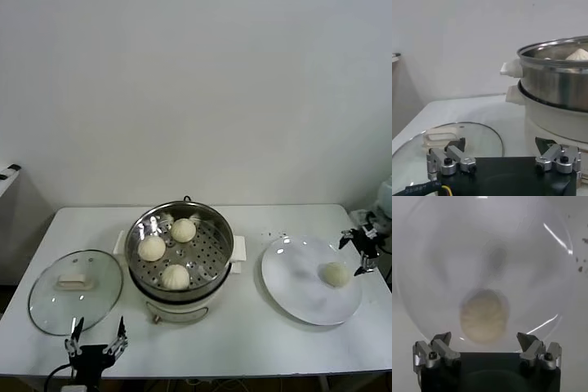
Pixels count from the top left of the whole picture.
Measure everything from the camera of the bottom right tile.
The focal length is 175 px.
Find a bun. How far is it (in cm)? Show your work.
Location: (484, 316)
Edge pixels: (463, 333), (502, 304)
Span in pixels = √((502 - 463)² + (333 - 304)²) = 49 px
Actual span ≈ 8.6 cm
Depth = focal length × actual span / span in pixels = 175 × 8.6 / 49 = 30.7 cm
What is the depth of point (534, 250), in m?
0.316
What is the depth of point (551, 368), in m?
0.141
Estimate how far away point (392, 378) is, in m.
0.314
